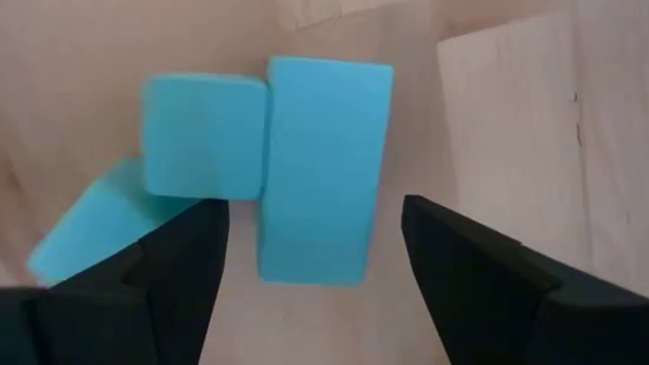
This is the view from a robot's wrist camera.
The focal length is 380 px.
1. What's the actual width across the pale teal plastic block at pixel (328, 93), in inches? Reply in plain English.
A grasp on the pale teal plastic block at pixel (328, 93) requires a jaw opening of about 1.1 in.
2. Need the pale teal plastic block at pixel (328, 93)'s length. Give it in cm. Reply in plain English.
In the real world, the longest dimension of the pale teal plastic block at pixel (328, 93) is about 5.6 cm.
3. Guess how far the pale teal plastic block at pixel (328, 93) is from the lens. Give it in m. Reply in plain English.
The pale teal plastic block at pixel (328, 93) lies at roughly 0.089 m from the camera.
